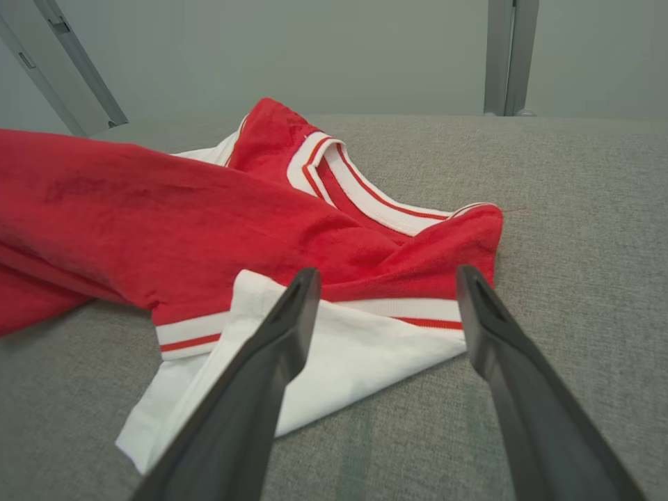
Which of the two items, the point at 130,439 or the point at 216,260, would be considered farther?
the point at 216,260

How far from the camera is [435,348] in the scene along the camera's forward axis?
14.4 cm

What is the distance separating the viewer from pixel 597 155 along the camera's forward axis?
0.724 feet

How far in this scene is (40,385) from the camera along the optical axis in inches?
7.80

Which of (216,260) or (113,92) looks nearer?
(216,260)

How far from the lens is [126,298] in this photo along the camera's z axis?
19.8 centimetres

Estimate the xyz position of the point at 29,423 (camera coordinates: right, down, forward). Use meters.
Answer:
(-0.154, 0.088, 0.185)

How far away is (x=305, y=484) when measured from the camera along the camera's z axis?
0.13 meters

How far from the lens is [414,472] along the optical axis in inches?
4.78

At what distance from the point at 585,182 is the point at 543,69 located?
1.255ft

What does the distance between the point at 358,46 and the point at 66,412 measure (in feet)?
1.92

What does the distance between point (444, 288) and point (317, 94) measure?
584 millimetres

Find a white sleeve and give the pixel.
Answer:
[319, 362]

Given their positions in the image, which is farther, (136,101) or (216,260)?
(136,101)

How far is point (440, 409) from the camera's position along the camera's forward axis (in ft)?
0.44

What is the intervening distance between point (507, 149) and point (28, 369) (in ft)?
1.12

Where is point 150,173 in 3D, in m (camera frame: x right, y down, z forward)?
(-0.096, -0.041, 0.191)

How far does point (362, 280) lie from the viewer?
170mm
